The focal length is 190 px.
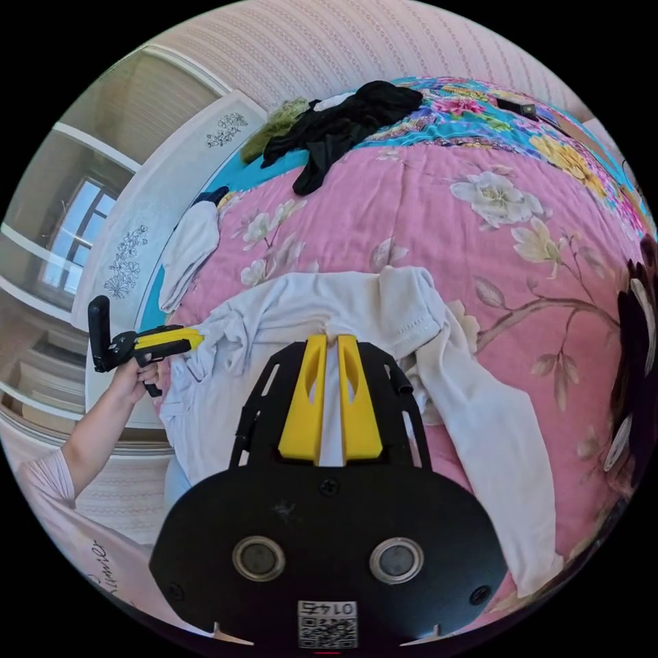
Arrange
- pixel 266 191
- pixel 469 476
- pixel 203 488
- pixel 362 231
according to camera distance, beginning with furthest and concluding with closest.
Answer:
pixel 266 191 > pixel 362 231 > pixel 469 476 > pixel 203 488

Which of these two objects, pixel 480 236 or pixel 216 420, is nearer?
pixel 480 236

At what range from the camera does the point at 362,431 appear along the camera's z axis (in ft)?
0.214

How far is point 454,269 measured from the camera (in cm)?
17.3

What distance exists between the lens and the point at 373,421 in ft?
0.225

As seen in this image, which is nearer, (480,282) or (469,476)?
(469,476)

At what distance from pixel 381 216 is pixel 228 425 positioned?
39.8cm

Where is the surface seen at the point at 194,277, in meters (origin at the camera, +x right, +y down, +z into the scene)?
(-0.409, -0.176, 0.481)

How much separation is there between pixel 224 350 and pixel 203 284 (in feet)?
0.804

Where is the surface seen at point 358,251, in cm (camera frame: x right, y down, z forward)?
(3.7, -11.0, 23.5)

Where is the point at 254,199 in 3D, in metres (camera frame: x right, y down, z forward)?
(-0.215, -0.389, 0.441)

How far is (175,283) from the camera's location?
18.08 inches

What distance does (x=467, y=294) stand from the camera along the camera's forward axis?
0.531 ft

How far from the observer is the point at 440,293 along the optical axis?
177mm

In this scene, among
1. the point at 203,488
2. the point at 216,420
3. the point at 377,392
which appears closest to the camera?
the point at 203,488

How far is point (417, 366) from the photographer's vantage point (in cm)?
16.0

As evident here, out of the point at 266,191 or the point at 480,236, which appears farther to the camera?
the point at 266,191

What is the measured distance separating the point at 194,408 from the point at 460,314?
1.584 ft

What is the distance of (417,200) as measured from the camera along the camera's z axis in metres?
0.206

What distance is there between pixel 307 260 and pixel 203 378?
29.6 centimetres

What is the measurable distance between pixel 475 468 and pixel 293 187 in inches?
20.77

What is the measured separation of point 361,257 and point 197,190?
4.235 feet

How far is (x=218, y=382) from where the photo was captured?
313mm
